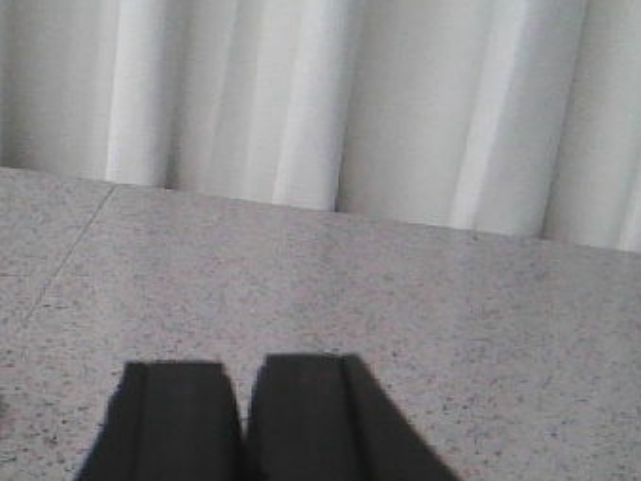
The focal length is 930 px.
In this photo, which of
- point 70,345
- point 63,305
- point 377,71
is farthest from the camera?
point 377,71

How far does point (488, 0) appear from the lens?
0.688 m

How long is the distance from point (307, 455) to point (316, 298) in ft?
1.571

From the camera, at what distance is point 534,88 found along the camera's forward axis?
2.268 feet

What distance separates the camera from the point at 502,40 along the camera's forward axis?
2.235 ft

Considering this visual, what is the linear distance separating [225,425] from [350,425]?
0.013 metres

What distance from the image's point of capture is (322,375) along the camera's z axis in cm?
10.9

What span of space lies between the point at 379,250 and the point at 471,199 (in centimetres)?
10.7

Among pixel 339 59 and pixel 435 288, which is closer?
pixel 435 288

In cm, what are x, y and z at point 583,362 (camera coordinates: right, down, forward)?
(14.5, 6.7, 54.7)

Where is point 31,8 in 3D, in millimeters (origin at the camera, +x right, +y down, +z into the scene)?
(-220, -176, 683)

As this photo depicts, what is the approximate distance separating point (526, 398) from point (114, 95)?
371 mm

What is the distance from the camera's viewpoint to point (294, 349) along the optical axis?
509 mm

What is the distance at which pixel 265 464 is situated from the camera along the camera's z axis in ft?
0.302

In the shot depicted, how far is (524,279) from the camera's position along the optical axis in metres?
0.648

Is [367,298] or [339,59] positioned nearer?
[367,298]

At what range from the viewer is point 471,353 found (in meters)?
0.539

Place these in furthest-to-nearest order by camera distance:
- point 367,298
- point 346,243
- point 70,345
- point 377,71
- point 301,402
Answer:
point 377,71 → point 346,243 → point 367,298 → point 70,345 → point 301,402

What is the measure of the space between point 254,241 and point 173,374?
534 millimetres

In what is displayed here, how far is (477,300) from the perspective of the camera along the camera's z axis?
60.4cm

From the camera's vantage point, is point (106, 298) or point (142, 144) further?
point (142, 144)

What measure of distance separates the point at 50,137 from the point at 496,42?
35.2 centimetres

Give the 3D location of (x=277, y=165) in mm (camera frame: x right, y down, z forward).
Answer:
(-33, -58, 718)
